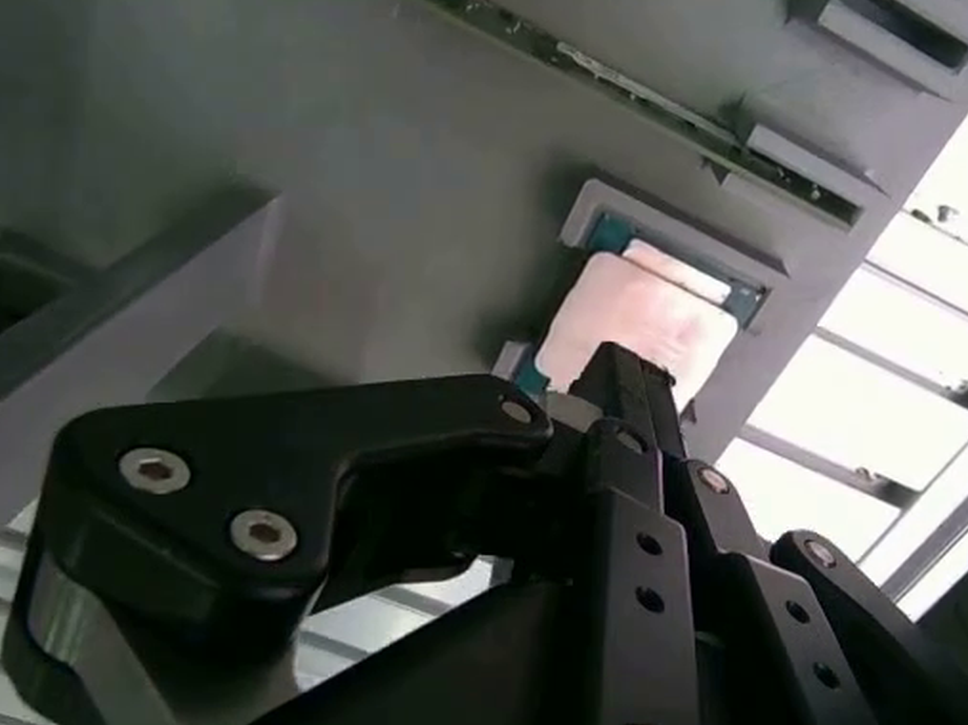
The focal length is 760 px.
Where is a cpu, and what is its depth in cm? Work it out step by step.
Position in the image: (621, 317)
Endpoints: (560, 308), (704, 384)
Apparent span = sqrt((704 - 560)^2 + (384 - 308)^2) = 163 px
Real span: about 4.3 cm
Depth = focal length * real span / apparent span = 760 * 4.3 / 163 = 20.0 cm
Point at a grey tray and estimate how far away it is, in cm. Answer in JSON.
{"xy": [346, 166], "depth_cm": 19.0}
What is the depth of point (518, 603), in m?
0.085
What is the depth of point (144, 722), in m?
0.065
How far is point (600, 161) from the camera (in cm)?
18.7
